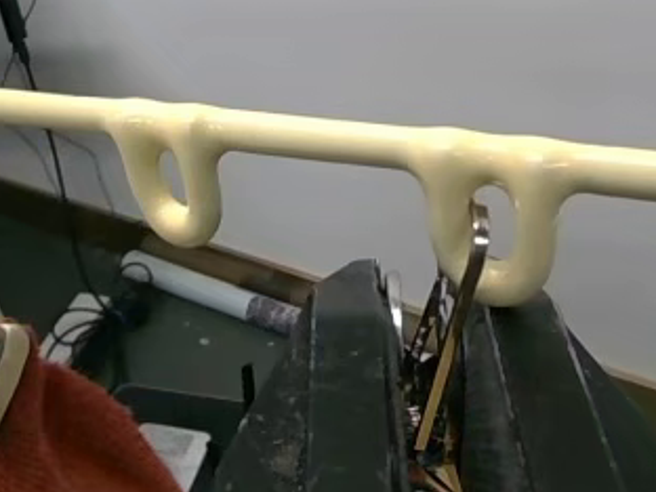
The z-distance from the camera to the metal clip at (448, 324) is 0.086 m.
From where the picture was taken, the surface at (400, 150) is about 0.086 m away.
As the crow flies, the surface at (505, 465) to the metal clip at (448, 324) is 0.020 m.
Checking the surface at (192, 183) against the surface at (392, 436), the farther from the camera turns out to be the surface at (192, 183).
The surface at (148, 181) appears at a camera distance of 0.106 m.
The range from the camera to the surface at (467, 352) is 0.086 m.
